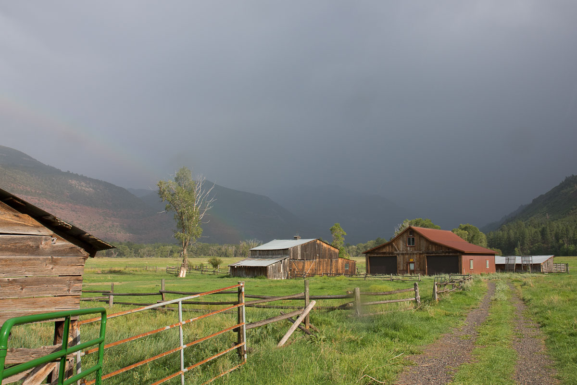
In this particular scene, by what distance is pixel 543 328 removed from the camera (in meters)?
11.9

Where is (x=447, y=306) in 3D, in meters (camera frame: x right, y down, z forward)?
(7.36, 5.27, 17.06)

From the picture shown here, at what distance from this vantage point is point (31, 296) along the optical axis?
5.60 m

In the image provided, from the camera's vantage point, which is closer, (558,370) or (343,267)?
(558,370)

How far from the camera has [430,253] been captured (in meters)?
48.7

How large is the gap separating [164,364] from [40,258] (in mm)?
3373

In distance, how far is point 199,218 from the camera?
6238 cm

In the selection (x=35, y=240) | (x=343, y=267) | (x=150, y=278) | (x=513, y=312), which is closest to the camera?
(x=35, y=240)

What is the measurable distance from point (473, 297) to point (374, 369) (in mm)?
15897

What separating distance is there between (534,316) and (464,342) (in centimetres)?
615

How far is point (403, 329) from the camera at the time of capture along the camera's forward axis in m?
11.2

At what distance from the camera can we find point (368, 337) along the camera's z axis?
10.2 m

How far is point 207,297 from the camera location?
2302 cm

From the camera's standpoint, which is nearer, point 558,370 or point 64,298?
point 64,298

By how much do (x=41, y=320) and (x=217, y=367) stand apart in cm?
481

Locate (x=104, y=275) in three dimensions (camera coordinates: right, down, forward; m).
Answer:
(-26.69, 11.97, 53.62)

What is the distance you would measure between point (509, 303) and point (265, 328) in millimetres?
14784

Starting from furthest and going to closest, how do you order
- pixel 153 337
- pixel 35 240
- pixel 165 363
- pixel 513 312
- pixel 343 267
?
pixel 343 267, pixel 513 312, pixel 153 337, pixel 165 363, pixel 35 240

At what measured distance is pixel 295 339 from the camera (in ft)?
32.1

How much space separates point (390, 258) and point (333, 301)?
116 feet

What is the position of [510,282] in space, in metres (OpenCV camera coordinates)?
(20.76, 8.43, 34.56)

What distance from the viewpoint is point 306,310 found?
10.3 meters

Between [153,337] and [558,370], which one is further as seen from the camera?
[153,337]
